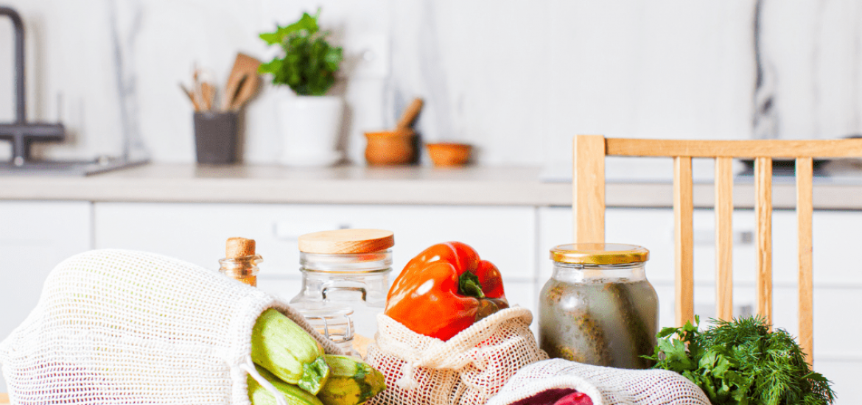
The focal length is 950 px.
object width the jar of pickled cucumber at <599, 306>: 102 mm
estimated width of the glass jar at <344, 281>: 102 mm
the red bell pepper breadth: 78 mm
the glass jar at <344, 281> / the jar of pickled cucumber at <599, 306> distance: 234 mm
